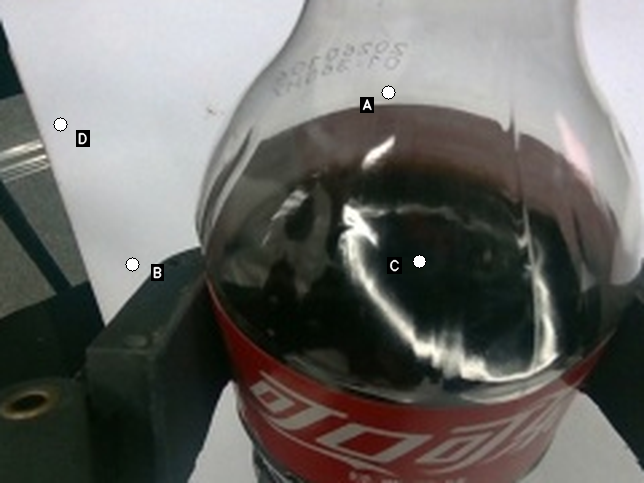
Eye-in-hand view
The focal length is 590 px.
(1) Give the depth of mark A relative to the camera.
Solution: 6.8 cm, roughly.
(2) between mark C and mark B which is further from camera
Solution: Mark B is further away.
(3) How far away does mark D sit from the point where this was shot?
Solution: 31.3 cm.
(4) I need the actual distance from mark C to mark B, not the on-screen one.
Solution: ~20.0 cm
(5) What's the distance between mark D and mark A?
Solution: About 28.8 cm.
